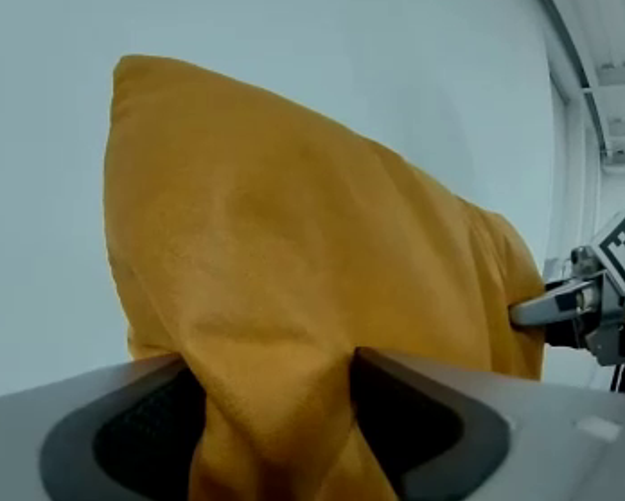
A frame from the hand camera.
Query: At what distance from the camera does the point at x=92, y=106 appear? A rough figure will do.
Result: 0.27 metres
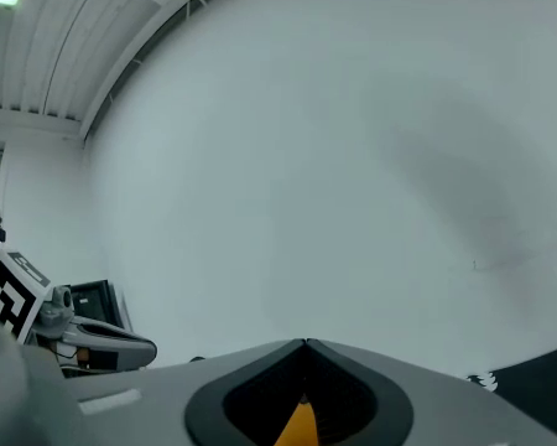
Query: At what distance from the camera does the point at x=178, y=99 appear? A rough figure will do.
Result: 0.81 metres
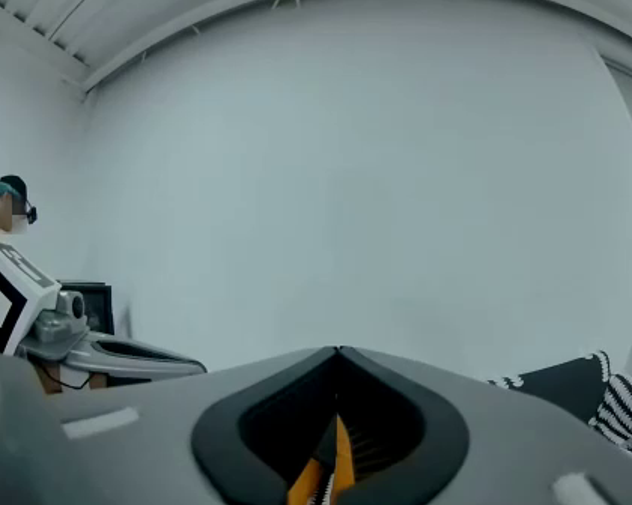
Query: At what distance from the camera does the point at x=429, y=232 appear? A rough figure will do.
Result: 0.75 metres
